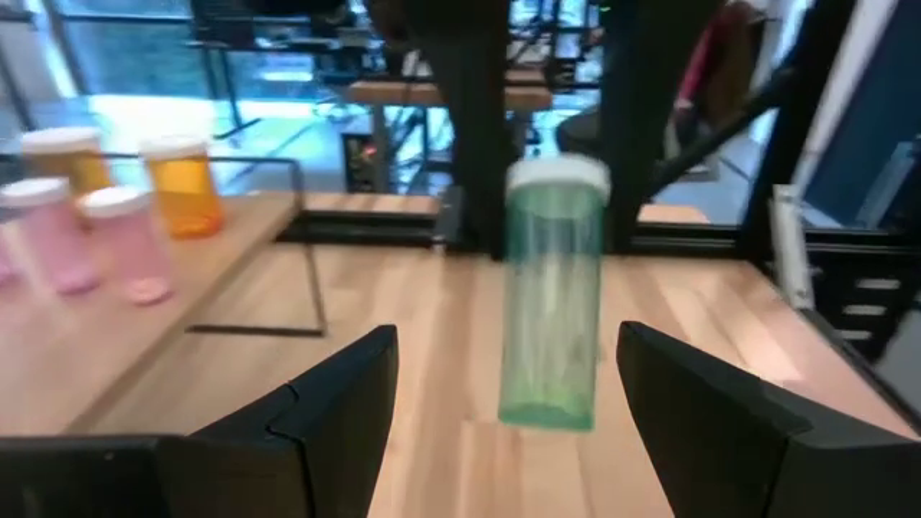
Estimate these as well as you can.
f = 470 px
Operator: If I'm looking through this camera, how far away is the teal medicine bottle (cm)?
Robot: 10.5
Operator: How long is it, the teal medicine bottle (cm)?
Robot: 6.2
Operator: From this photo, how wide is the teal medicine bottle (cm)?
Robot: 2.2
